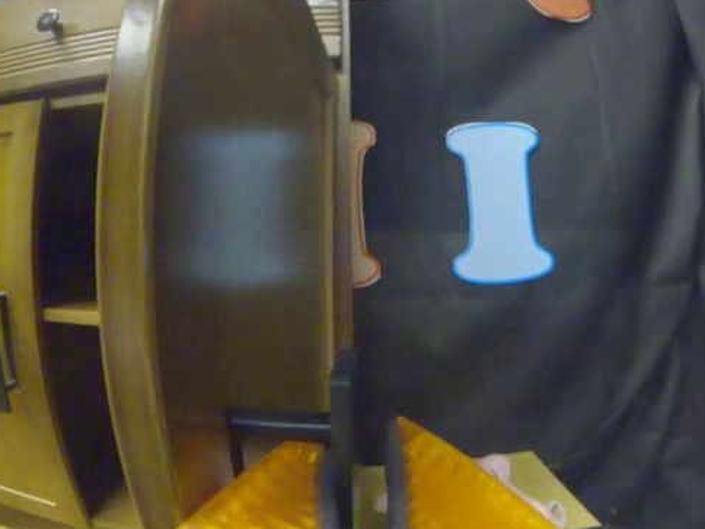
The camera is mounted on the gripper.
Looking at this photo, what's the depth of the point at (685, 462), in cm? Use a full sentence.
In camera coordinates, the point at (685, 462) has a depth of 69.3 cm.

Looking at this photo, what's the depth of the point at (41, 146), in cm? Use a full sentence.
In camera coordinates, the point at (41, 146) has a depth of 33.3 cm.

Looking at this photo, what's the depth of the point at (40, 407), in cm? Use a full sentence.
In camera coordinates, the point at (40, 407) has a depth of 34.0 cm.

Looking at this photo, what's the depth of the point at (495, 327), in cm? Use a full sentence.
In camera coordinates, the point at (495, 327) has a depth of 74.1 cm.

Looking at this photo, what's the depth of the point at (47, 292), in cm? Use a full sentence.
In camera coordinates, the point at (47, 292) has a depth of 36.3 cm.

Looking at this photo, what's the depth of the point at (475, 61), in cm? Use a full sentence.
In camera coordinates, the point at (475, 61) has a depth of 72.9 cm.

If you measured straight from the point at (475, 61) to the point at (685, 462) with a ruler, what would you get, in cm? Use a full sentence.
As the crow flies, the point at (475, 61) to the point at (685, 462) is 99.1 cm.

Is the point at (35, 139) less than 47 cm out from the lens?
yes

